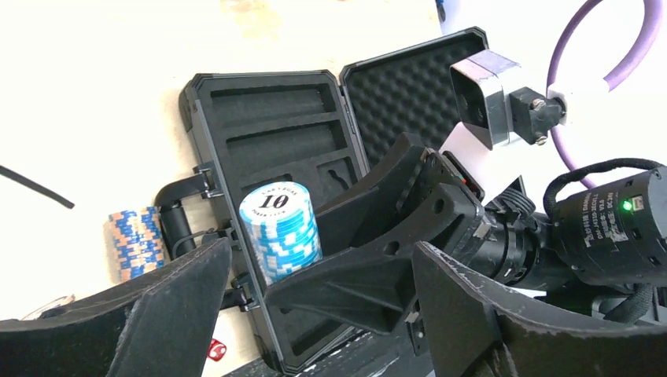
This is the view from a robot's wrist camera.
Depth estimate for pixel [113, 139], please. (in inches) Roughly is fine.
About 13 in.
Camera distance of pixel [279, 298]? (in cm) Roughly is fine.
About 20 cm.
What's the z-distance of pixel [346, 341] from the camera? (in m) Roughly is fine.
About 0.48 m.
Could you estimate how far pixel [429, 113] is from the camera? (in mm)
About 489 mm.
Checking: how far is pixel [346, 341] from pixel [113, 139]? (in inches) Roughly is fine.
About 15 in.
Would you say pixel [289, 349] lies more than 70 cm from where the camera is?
No.
